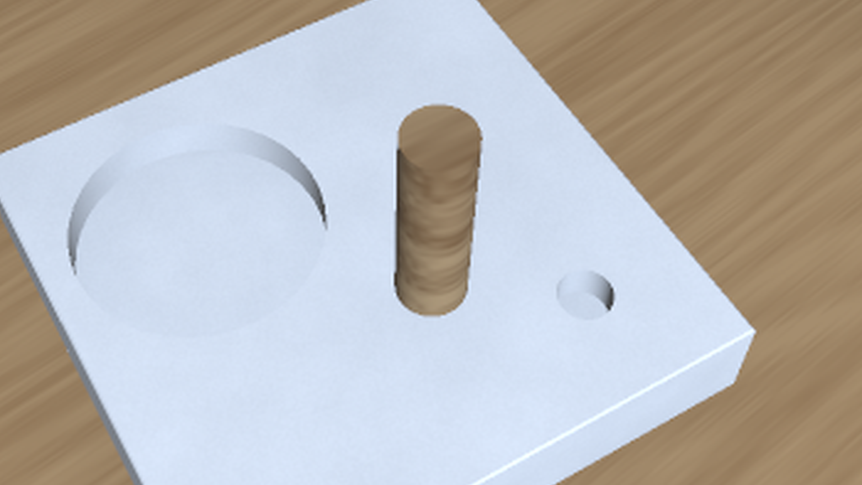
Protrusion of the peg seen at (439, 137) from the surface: 4.9 centimetres
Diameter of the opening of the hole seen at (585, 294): 1.2 centimetres
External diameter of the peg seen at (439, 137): 1.5 centimetres
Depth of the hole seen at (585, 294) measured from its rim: 0.9 centimetres
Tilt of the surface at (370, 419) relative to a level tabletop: 0 deg
